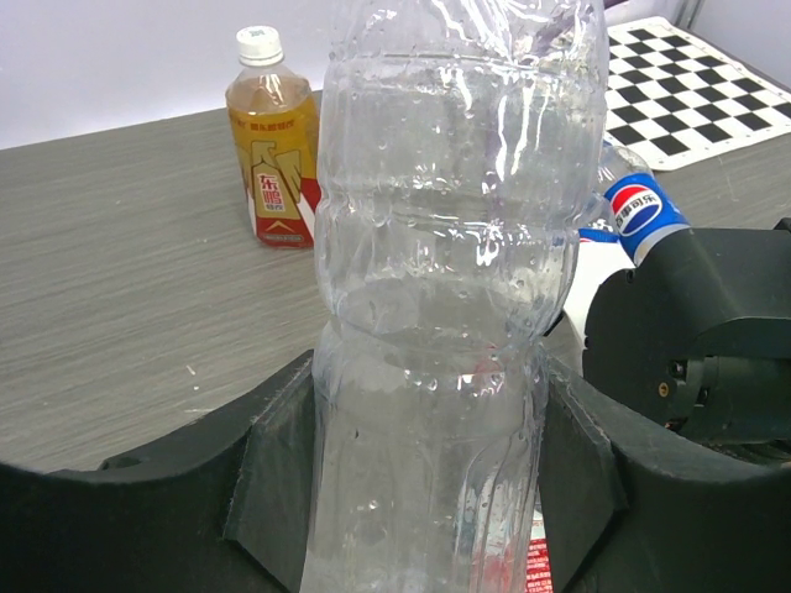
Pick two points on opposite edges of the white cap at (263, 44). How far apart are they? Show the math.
Real size ≈ 2.8 cm
Edges: (239, 49), (279, 42)
Size in the image = sqrt((279 - 239)^2 + (49 - 42)^2) = 41 px
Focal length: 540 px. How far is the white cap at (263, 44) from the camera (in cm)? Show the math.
Distance = focal length * real size / size in the image = 540 * 2.8 / 41 = 36.9 cm
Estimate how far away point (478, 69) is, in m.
0.096
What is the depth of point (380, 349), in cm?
10.5
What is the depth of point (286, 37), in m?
0.648
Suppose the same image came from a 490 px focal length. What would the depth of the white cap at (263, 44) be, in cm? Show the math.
Distance = focal length * real size / size in the image = 490 * 2.8 / 41 = 33.5 cm
